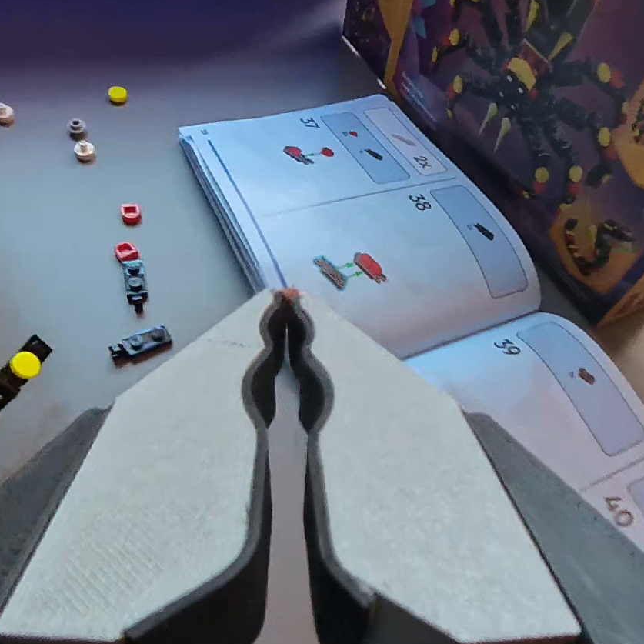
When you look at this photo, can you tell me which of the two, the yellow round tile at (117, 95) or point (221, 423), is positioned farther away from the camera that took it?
the yellow round tile at (117, 95)

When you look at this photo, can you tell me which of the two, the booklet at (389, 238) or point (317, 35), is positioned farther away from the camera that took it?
point (317, 35)

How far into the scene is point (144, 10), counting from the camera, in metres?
0.324 m

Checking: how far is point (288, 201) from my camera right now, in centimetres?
24.3 cm

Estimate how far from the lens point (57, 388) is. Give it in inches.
8.1 in

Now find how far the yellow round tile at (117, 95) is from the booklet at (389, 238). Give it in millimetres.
145 mm

